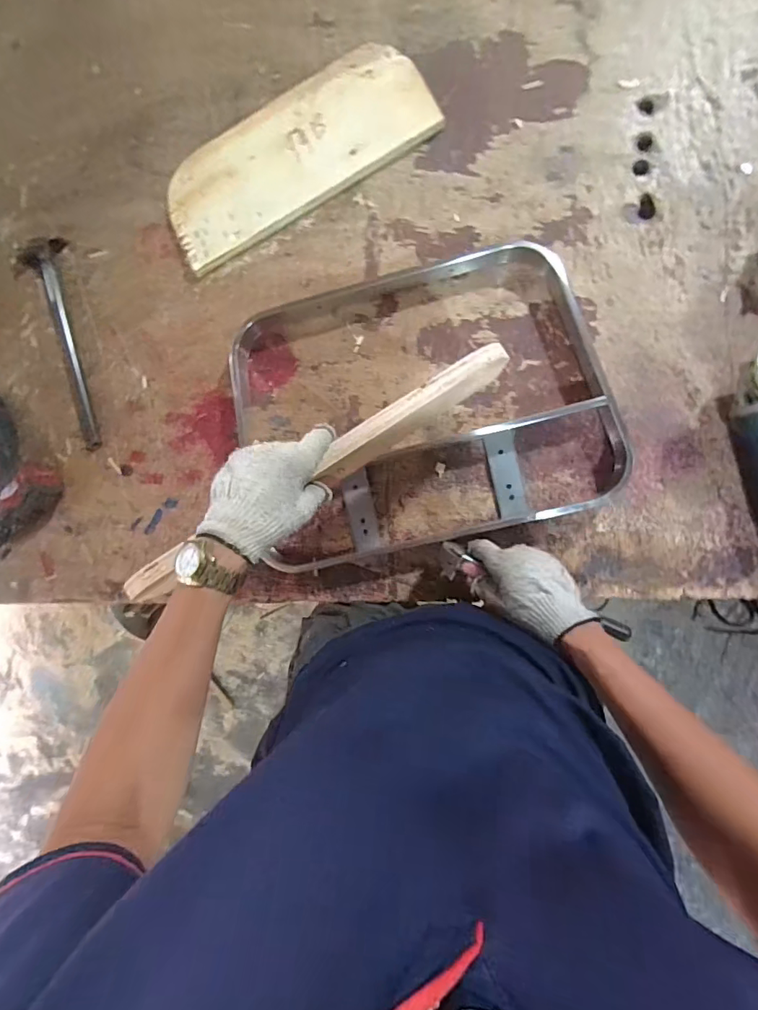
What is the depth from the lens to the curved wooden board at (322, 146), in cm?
64.3
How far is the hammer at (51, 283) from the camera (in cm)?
67.7
